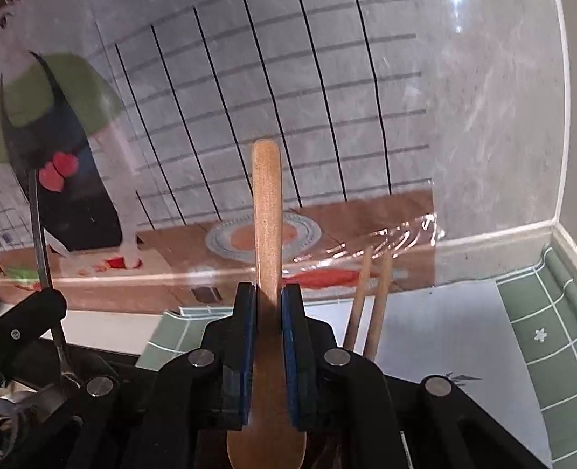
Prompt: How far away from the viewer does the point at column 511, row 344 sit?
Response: 9.4 inches

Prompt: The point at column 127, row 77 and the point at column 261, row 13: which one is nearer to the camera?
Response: the point at column 261, row 13

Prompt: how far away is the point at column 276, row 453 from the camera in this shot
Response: 4.7 inches

